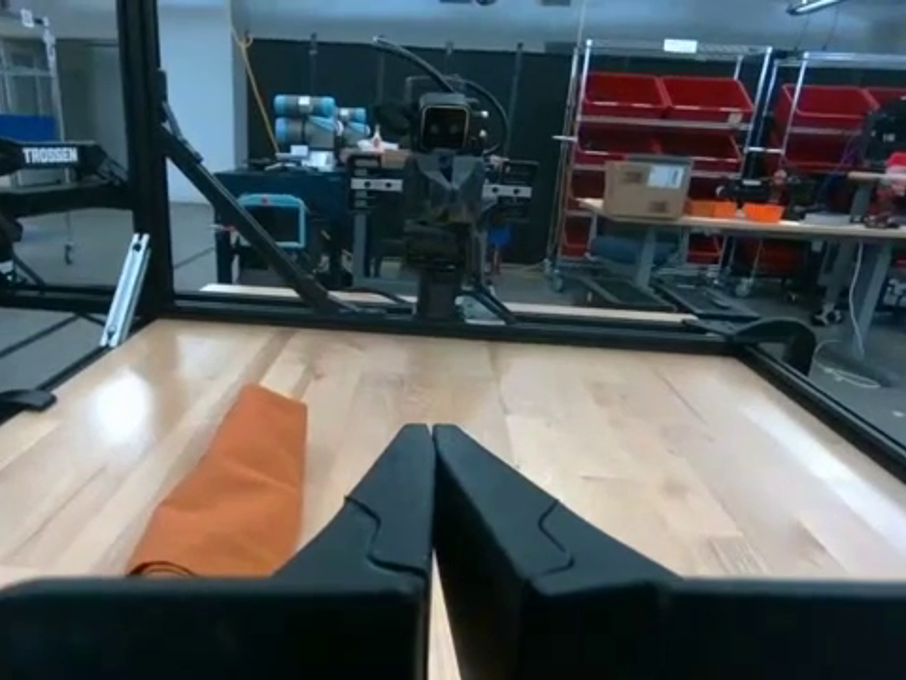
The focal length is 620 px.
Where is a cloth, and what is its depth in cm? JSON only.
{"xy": [225, 526], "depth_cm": 32.7}
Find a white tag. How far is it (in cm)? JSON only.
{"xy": [672, 46], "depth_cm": 358.5}
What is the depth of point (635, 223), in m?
2.741
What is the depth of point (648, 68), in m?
3.676
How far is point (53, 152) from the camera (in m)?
0.773
